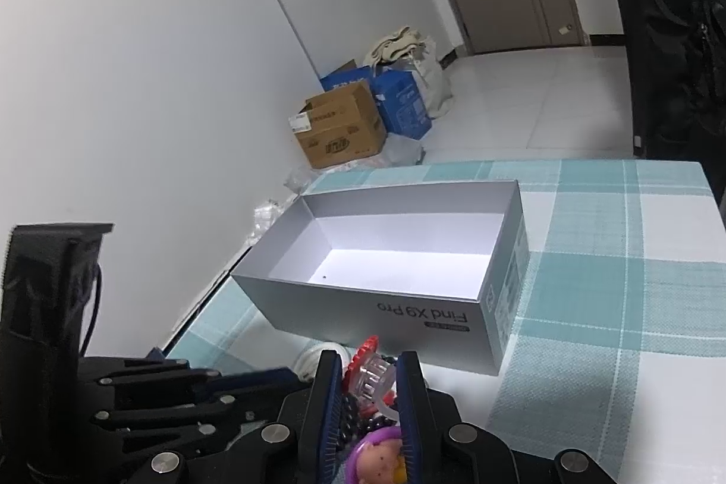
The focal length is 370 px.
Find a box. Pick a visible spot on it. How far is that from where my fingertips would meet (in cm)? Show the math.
Where the fingertips would meet: at (373, 368), depth ≈ 12.9 cm
Box: at (338, 126), depth ≈ 113.1 cm
Forward = object depth − fingertip depth = 113.1 − 12.9 = 100.2 cm
Right of the fingertips ≈ -10.7 cm
Down from the fingertips ≈ -49.4 cm
Straight-line distance = √(forward² + right² + down²) = √(100.2² + (-10.7)² + (-49.4)²) = 112.2 cm
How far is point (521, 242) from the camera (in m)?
0.21
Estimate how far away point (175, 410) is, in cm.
12.9
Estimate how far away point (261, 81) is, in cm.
111.5
